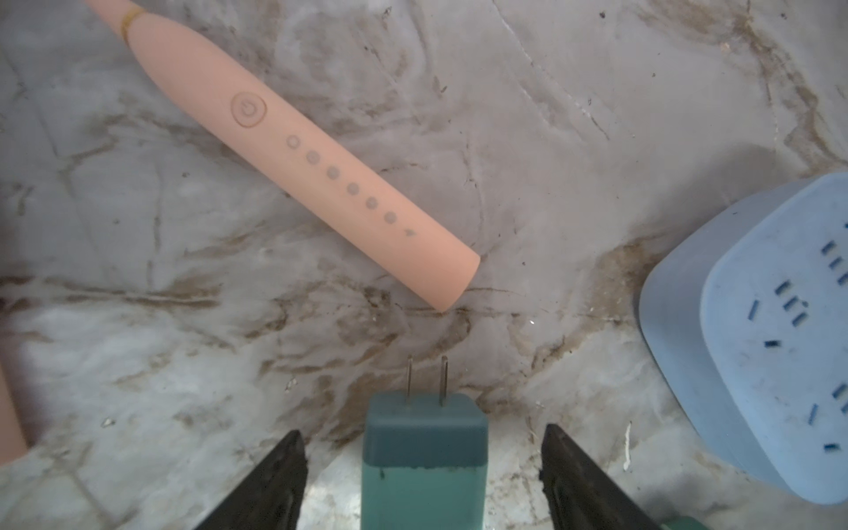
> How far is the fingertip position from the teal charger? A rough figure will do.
3 millimeters.
